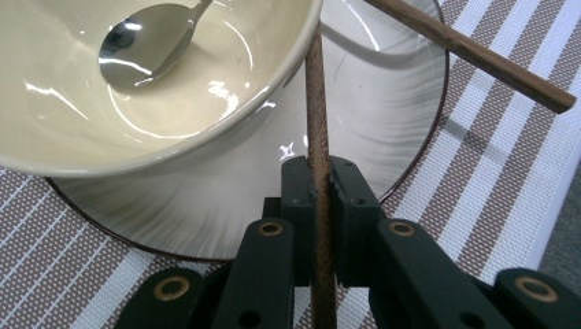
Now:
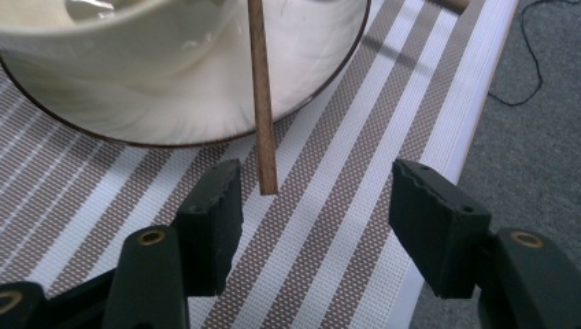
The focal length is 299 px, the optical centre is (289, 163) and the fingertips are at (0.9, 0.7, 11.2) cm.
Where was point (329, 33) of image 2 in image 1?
[391, 110]
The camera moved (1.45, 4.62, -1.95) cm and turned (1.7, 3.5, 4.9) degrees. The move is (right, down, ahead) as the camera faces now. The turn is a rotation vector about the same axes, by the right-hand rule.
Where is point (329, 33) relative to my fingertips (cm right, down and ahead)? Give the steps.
In image 1: (391, 110)
Lens distortion: small
With the camera's turn undone = (391, 110) rotated by (-1.7, -3.5, -4.9) degrees = (366, 112)
Shift in y = 112 - 33 = 79 px
Pixels from centre = 112 - 163 = -51 px
Depth = (focal length * move down - pixels from centre * move ahead) / shift = (299 * 4.62 - (-51) * (-1.95)) / 79 = (1381.38 - 99.45) / 79 = 1281.93 / 79 = 16.2 cm
Right of the camera = (x - centre x) * depth / focal length = (329 - 289) * 16.2 / 299 = 2.2 cm
Down from the camera = (y - centre y) * depth / focal length = (33 - 163) * 16.2 / 299 = -7.0 cm
Offset = (right, down, depth) - fingertips = (2.2, -7.0, 16.2) - (0.9, 0.7, 11.2) = (1.3, -7.7, 5.0) cm
Between the fingers? no
